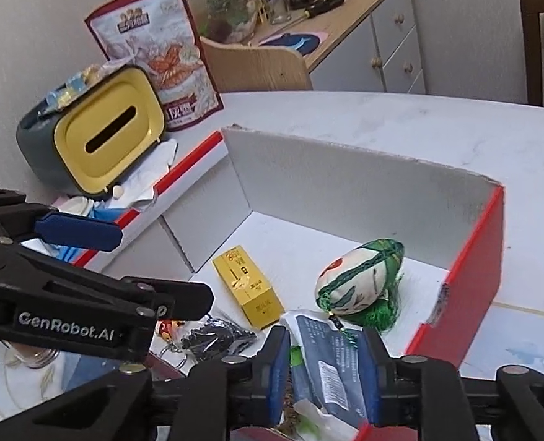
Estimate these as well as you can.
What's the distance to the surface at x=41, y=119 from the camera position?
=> 58.6 centimeters.
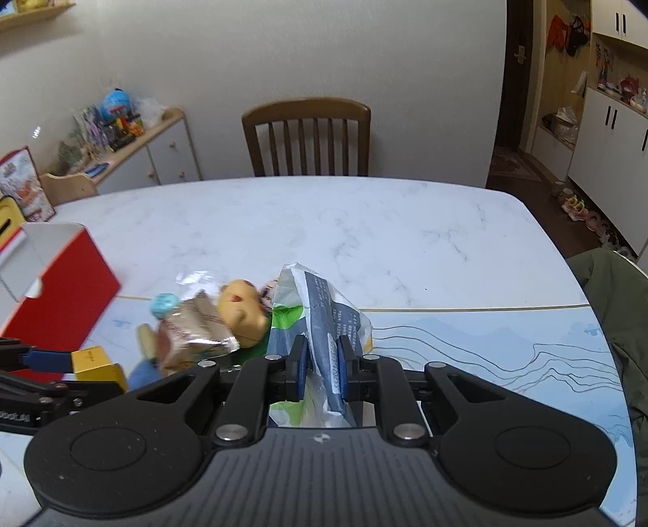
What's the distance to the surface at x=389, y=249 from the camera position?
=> 37.8 centimeters.
